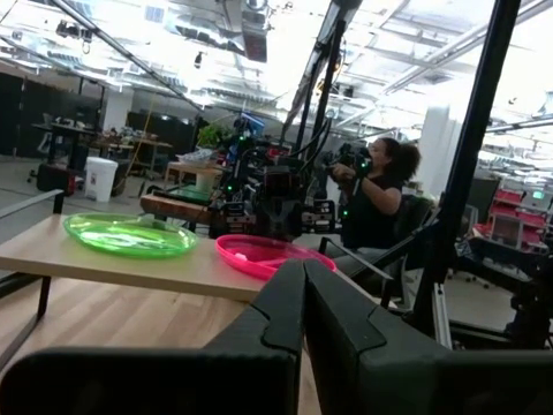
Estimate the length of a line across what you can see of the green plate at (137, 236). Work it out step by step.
Real size ≈ 14.6 cm
Edges: (66, 229), (195, 243)
Size in the image = √((195 − 66)² + (243 − 229)²) = 130 px
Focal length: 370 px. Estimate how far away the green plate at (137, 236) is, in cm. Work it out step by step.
Depth = focal length × real size / size in the image = 370 × 14.6 / 130 = 41.6 cm
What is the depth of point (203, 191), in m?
2.21
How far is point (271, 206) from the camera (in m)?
0.60
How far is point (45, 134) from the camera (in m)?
5.20
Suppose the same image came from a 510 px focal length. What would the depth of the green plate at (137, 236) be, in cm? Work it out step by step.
Depth = focal length × real size / size in the image = 510 × 14.6 / 130 = 57.3 cm
